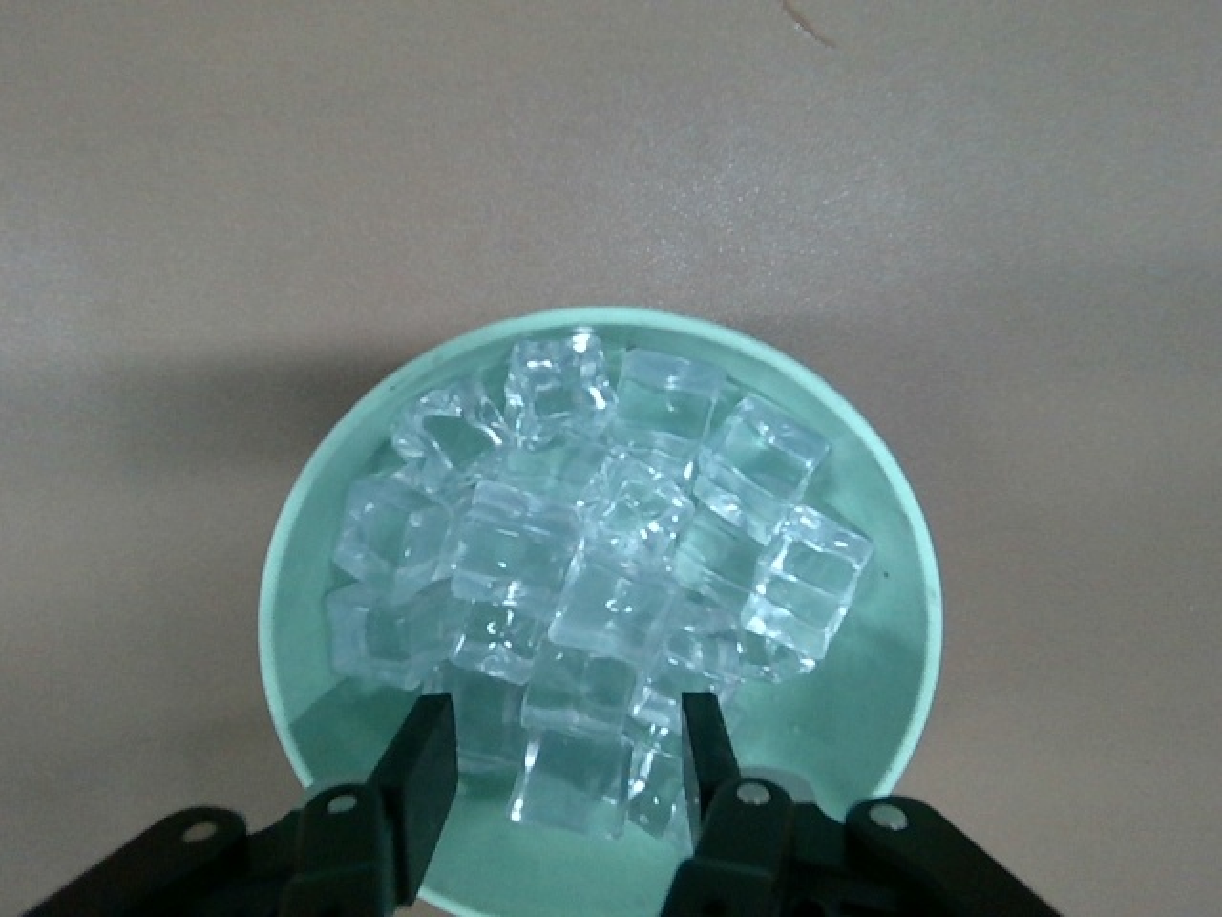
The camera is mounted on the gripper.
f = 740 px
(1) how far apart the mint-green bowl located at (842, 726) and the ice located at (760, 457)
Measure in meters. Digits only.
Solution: 0.063
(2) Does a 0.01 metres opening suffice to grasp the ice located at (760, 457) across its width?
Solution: Nope
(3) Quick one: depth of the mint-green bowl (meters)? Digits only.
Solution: 0.163
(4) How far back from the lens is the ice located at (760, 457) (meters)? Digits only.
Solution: 0.160
